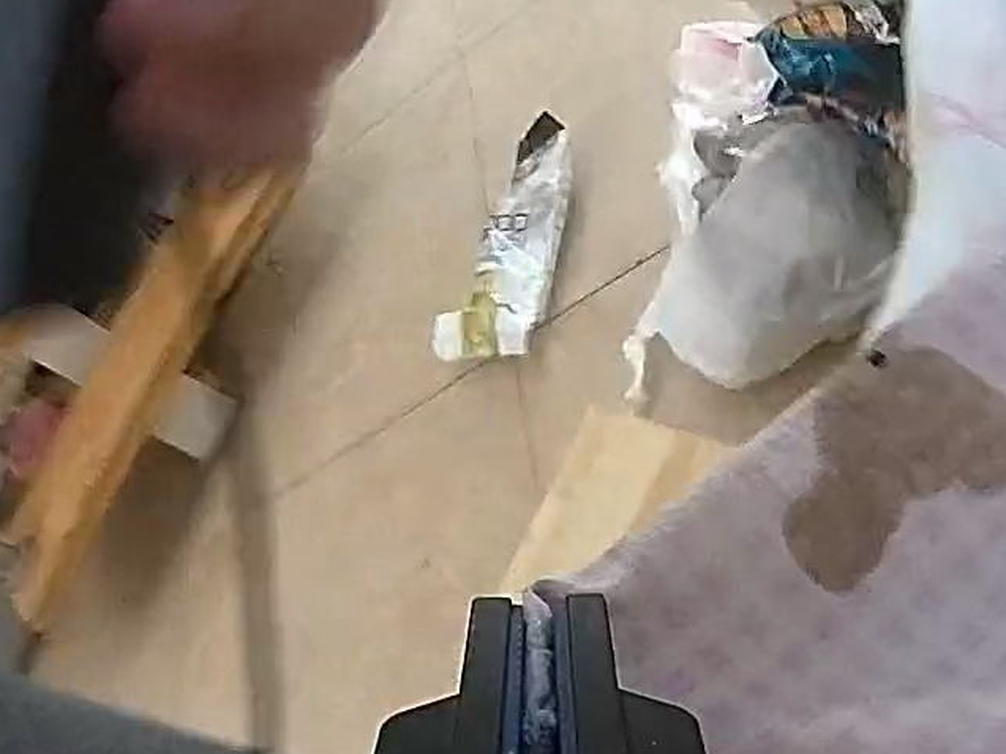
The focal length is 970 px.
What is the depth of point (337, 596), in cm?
108.4
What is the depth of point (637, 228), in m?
1.028
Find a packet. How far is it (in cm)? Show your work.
Location: (514, 245)
Edges: (469, 365), (569, 154)
Span in the image = √((569 − 469)² + (365 − 154)²) = 233 px
Real span ≈ 26.6 cm
Distance = focal length × real span / span in the image = 970 × 26.6 / 233 = 110.7 cm
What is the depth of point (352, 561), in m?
1.088
